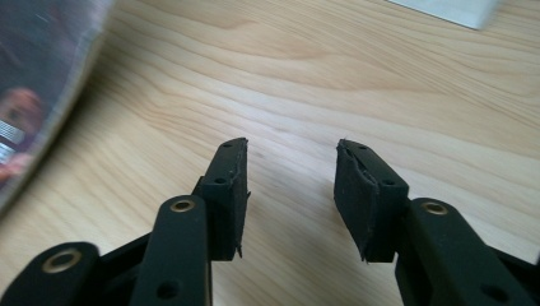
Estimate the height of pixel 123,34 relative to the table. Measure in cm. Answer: 0.0cm.
